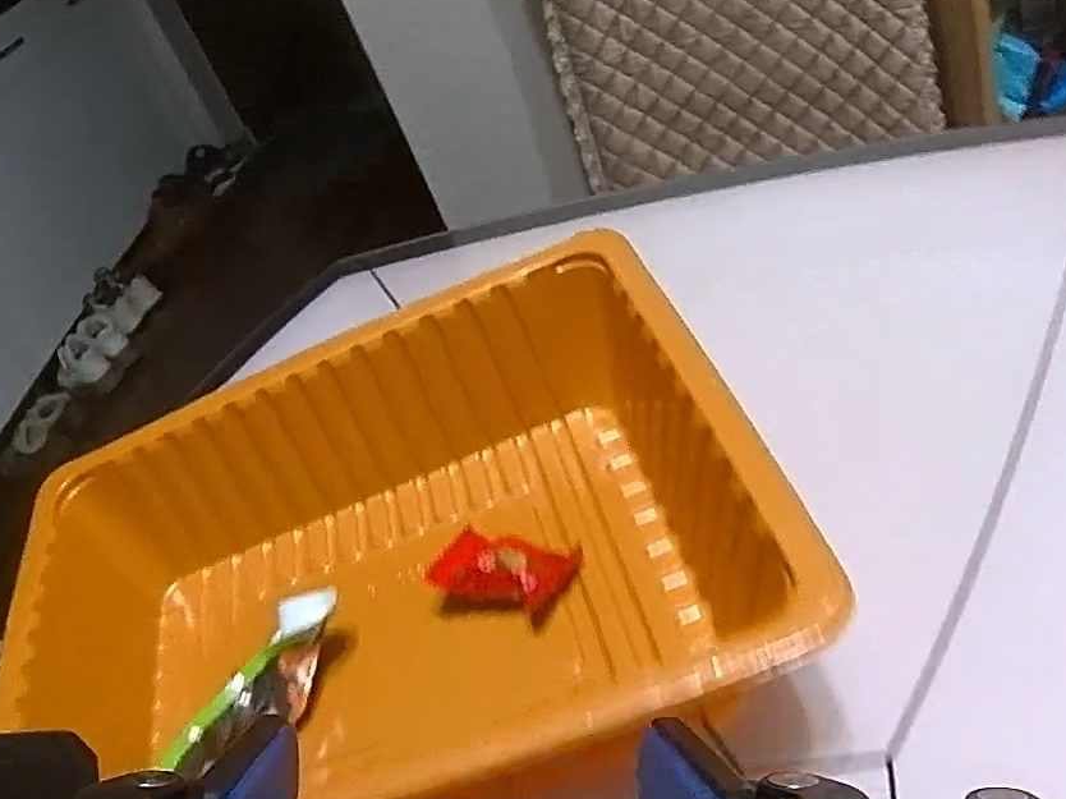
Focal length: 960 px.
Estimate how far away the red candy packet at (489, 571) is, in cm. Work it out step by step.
Real size ~ 4.8 cm
Edge pixels: (434, 561), (566, 586)
Size in pixels = sqrt((566 - 434)**2 + (586 - 561)**2) = 134 px
Depth = focal length * real size / size in pixels = 960 * 4.8 / 134 = 34.4 cm
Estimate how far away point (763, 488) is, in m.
0.254
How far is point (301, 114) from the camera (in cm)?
298.6
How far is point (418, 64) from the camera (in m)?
1.303
